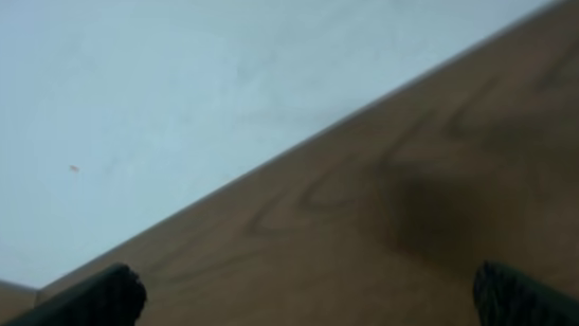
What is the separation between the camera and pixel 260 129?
47.4 centimetres

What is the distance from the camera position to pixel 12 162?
0.46m

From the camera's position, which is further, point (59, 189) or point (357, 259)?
point (59, 189)

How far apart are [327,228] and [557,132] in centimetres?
25.4

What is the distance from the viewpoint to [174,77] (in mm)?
401

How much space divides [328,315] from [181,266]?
0.25 m

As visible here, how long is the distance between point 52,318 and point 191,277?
1.469ft

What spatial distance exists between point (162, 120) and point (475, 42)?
0.41m

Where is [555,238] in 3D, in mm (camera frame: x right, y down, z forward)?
(223, 64, 274)

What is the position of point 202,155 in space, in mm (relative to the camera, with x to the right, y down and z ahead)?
(-122, -11, 495)

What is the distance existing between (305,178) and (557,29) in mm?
345

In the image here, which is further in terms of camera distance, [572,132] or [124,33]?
[124,33]

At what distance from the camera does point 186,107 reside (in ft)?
1.42

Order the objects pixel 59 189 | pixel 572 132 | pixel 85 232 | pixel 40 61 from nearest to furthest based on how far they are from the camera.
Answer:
pixel 572 132 < pixel 40 61 < pixel 59 189 < pixel 85 232

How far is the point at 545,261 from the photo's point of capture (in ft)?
0.89

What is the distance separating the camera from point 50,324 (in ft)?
0.21

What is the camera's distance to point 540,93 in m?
0.34

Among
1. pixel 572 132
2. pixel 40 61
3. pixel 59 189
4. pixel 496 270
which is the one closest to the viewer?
pixel 496 270

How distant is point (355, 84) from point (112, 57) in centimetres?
28.1

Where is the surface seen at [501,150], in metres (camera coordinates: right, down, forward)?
(0.216, -0.012, 0.337)

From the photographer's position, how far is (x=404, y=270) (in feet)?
1.08

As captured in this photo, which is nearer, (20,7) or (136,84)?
(20,7)

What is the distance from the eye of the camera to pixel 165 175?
1.685 ft
